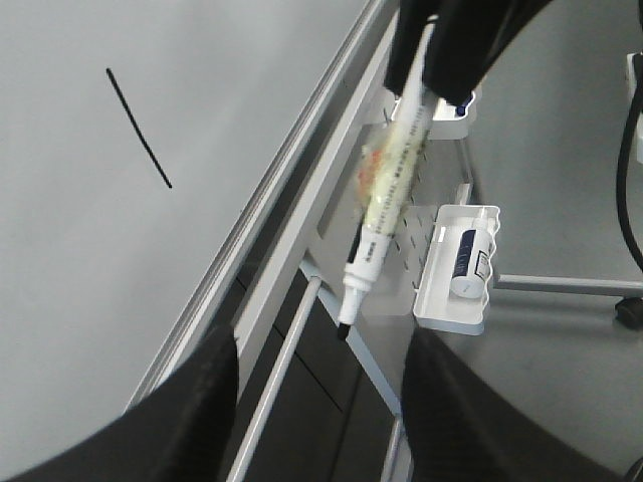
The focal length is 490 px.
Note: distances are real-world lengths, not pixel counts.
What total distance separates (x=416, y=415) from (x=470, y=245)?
59.4 cm

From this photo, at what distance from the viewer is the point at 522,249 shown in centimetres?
122.7

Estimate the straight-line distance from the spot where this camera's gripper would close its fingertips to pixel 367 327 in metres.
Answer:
0.41

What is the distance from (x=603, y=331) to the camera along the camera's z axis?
1052 mm

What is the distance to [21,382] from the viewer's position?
0.20 metres

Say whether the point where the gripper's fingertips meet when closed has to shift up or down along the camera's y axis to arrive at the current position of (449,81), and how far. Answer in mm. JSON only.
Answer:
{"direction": "up", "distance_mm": 87}

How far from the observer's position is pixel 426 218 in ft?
2.29

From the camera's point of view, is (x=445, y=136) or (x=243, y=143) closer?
(x=243, y=143)

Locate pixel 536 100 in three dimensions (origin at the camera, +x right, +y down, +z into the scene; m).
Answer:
(0.674, -0.379, 1.574)

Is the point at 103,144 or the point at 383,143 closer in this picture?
the point at 383,143

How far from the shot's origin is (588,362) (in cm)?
102.1

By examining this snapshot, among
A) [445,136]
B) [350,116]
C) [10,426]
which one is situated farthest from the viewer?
[445,136]

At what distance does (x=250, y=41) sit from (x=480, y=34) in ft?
0.58

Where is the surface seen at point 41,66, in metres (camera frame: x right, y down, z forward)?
(-0.114, -0.063, 0.204)

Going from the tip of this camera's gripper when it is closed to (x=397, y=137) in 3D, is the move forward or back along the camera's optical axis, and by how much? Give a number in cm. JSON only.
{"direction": "forward", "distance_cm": 7.7}

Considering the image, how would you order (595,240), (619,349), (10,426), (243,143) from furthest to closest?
(595,240) > (619,349) > (243,143) > (10,426)

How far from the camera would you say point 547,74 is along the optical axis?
164.0 centimetres

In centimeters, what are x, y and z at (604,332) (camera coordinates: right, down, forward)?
(59.2, 23.4, 104.9)

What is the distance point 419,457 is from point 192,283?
20.4cm

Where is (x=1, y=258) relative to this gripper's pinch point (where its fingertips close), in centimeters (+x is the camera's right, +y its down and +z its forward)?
(-12.4, -1.9, 7.7)

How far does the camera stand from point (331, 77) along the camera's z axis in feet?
1.43

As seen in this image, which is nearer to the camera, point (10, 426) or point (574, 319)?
point (10, 426)

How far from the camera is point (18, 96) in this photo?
0.20 meters

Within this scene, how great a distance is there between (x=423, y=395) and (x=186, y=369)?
46 millimetres

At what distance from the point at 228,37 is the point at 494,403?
27.7cm

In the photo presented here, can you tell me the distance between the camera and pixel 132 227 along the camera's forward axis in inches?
9.61

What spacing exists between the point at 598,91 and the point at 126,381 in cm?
163.5
